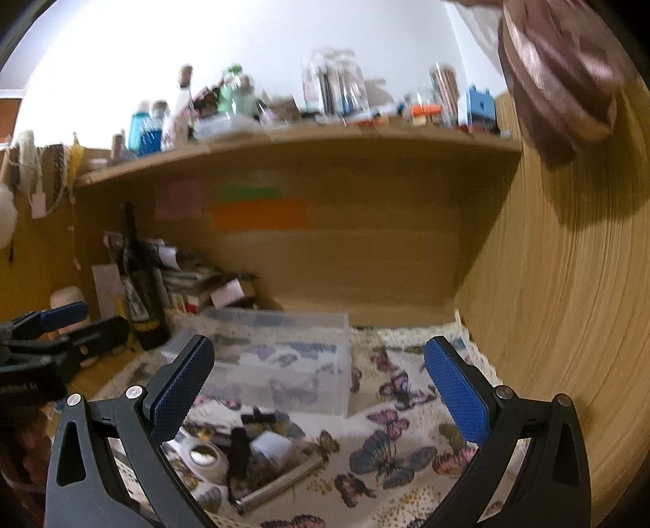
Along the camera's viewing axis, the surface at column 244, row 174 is 47.8 centimeters out.
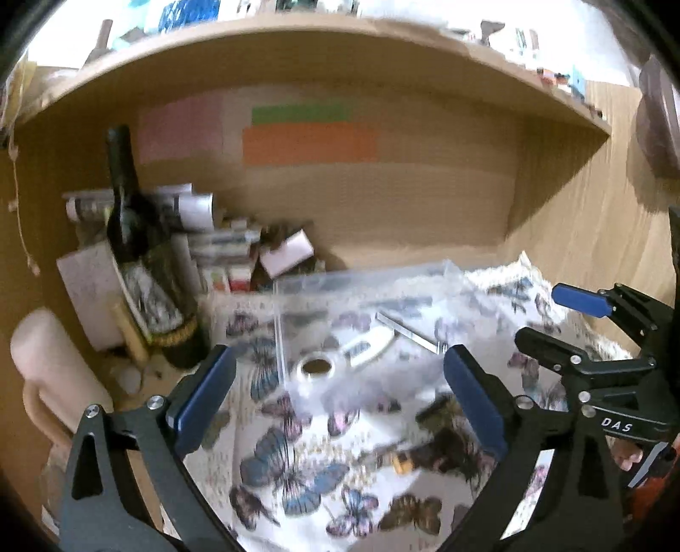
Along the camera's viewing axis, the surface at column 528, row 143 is 37.2 centimeters out.
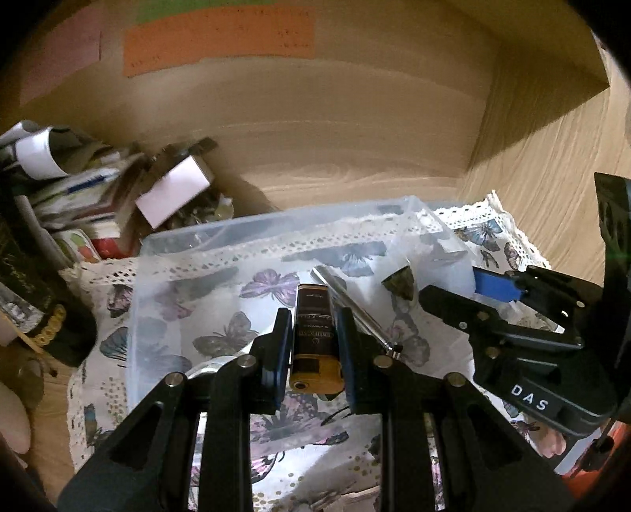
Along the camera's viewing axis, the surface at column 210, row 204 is 23.1 centimeters out.
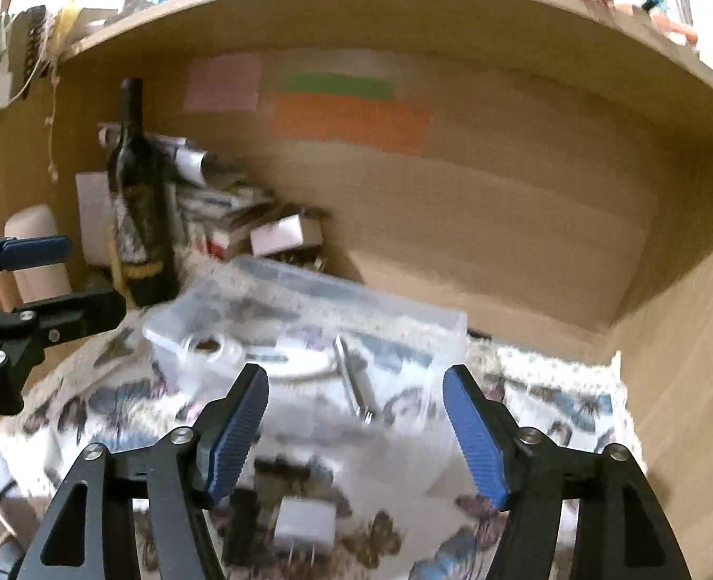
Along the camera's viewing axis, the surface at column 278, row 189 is 44.3 centimeters out.
